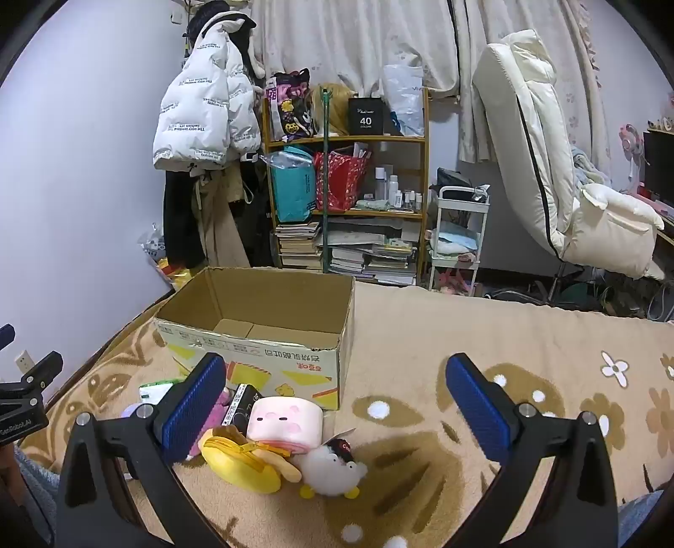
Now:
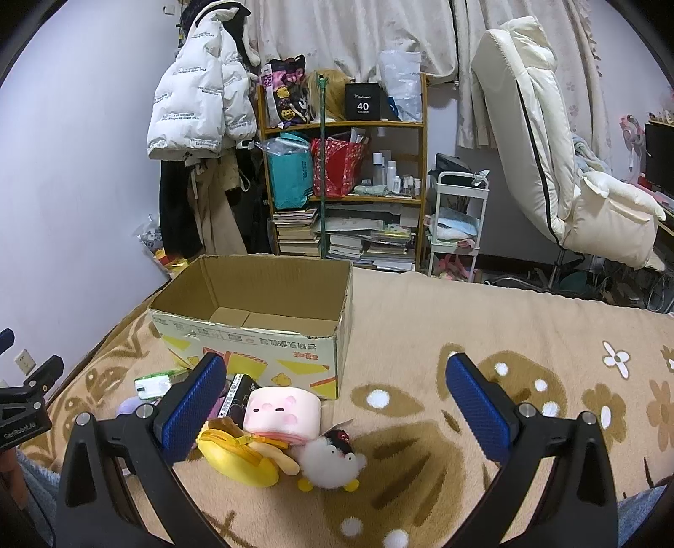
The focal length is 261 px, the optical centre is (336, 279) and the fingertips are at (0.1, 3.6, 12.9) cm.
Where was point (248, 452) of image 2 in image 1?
[252, 459]
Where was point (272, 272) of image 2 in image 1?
[276, 285]
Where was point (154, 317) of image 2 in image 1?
[160, 326]
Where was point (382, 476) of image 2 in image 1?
[382, 484]
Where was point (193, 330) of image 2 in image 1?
[199, 340]
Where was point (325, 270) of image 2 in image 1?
[329, 284]
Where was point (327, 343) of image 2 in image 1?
[330, 355]
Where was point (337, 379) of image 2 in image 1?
[339, 390]
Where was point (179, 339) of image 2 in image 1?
[184, 348]
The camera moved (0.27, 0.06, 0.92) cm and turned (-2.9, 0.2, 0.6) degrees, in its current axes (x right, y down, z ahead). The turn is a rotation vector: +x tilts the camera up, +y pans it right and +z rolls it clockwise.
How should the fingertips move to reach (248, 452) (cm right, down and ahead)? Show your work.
Match in image 1: (252, 459)
Lens distortion: too large to triangulate
Estimated depth ≈ 17.7 cm
Right of the camera ≈ -7.5 cm
Down from the camera ≈ 14.8 cm
Offset = (right, down, depth) − fingertips = (-7.5, 14.8, 17.7) − (0.1, 3.6, 12.9) = (-7.6, 11.2, 4.8) cm
Between the fingers? no
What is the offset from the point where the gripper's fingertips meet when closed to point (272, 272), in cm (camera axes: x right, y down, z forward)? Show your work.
Match in image 1: (276, 285)
Lens distortion: small
Without the rotation = (276, 285) rotated by (2.9, -0.2, -0.6) degrees = (275, 272)
Parallax in x = 275 − 272 = 3 px, too small to triangulate
Estimated depth ≈ 37.7 cm
Right of the camera ≈ -9.4 cm
Down from the camera ≈ -1.1 cm
Offset = (right, down, depth) − fingertips = (-9.4, -1.1, 37.7) − (0.1, 3.6, 12.9) = (-9.5, -4.7, 24.8) cm
Between the fingers? no
